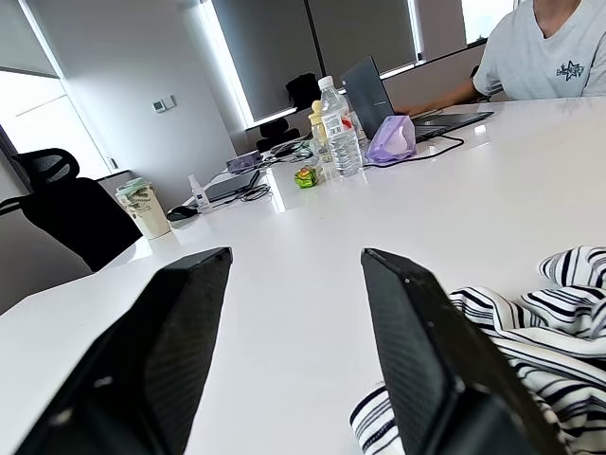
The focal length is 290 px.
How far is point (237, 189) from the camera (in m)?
0.971
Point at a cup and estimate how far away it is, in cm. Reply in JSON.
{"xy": [143, 204], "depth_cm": 73.2}
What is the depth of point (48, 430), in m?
0.041
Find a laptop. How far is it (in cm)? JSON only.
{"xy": [375, 90], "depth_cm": 80.0}
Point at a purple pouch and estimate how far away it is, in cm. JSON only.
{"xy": [390, 139], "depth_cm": 67.7}
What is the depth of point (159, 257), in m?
0.616
